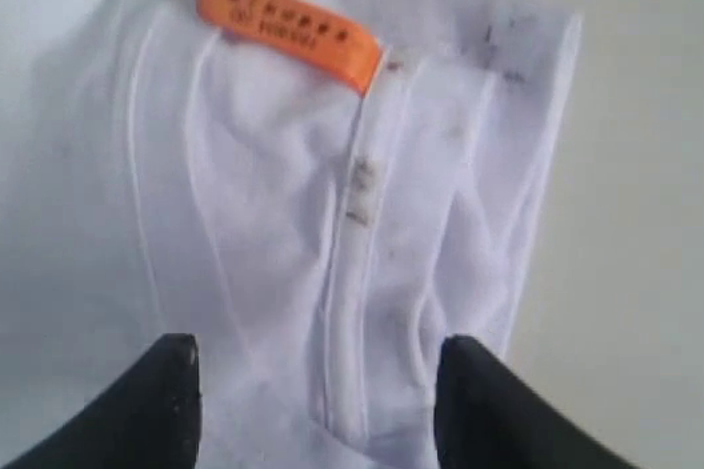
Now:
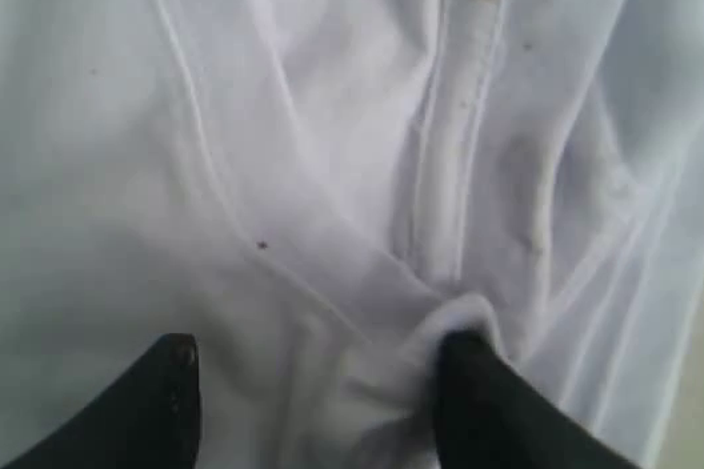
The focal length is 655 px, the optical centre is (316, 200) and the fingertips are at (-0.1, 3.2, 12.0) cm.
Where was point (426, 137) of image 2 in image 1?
[328, 319]
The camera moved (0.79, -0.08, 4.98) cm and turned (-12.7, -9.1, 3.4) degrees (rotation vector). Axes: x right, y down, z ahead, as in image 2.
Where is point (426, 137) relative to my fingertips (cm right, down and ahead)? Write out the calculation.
In image 1: (328, 319)
Lens distortion: too large to triangulate
Estimated depth ≈ 11.4 cm
Right of the camera = (x − centre x) × depth ÷ focal length = (426 − 316) × 11.4 ÷ 655 = 1.9 cm
Down from the camera = (y − centre y) × depth ÷ focal length = (137 − 200) × 11.4 ÷ 655 = -1.1 cm
From the fingertips = (right, down, depth) − fingertips = (1.9, -1.1, 11.4) − (-0.1, 3.2, 12.0) = (2.0, -4.3, -0.6) cm
Between the fingers? no
